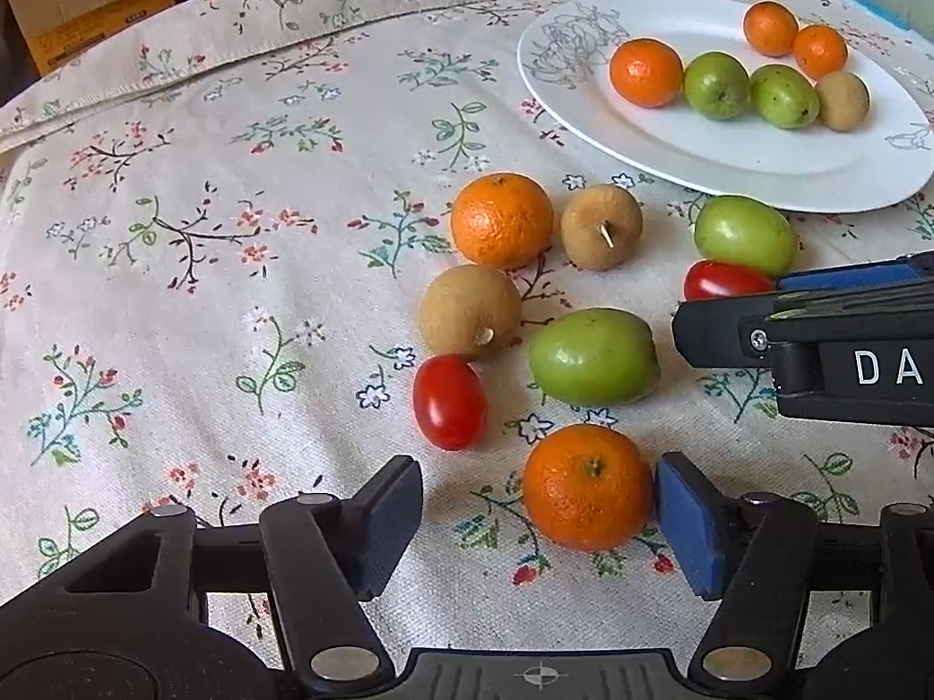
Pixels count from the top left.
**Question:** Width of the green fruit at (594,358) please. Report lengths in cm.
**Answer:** approx. 3.4 centimeters

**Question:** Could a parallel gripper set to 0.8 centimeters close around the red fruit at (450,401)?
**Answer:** no

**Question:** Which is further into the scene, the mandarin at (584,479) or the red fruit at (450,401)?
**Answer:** the red fruit

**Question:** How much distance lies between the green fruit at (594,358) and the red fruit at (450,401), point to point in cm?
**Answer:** approx. 3.9 centimeters

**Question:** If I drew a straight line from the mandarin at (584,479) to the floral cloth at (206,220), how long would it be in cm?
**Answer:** approx. 18.0 centimeters

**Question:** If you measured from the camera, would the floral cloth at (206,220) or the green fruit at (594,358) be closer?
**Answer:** the green fruit

